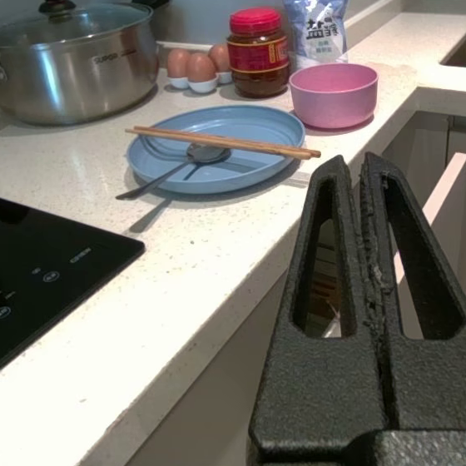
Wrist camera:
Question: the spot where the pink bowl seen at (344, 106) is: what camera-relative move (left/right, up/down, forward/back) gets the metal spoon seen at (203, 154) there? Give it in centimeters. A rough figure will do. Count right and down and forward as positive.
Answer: (17, -6, 5)

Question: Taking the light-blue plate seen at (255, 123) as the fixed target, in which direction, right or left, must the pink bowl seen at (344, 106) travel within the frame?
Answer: left

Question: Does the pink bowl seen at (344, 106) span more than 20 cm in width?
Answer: no

